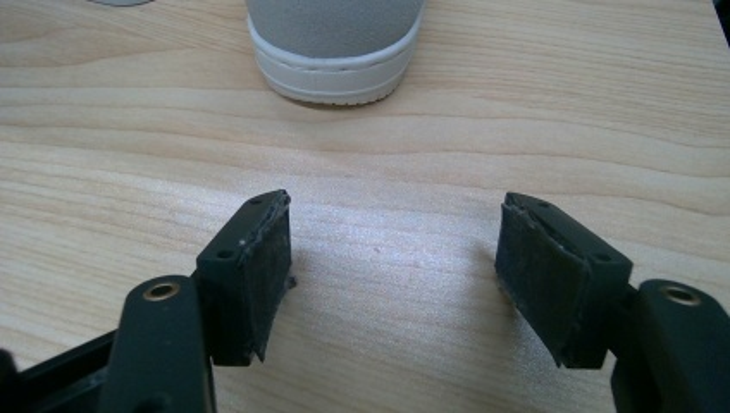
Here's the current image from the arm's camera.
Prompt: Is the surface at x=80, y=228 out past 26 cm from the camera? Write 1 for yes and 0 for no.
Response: 0

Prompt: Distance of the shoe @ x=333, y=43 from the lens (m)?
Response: 0.111 m

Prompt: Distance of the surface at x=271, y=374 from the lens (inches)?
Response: 3.7 in

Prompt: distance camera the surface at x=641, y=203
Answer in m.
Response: 0.118 m

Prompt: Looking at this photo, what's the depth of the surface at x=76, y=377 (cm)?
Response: 5.7 cm

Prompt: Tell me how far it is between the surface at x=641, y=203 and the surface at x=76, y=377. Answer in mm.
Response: 148 mm

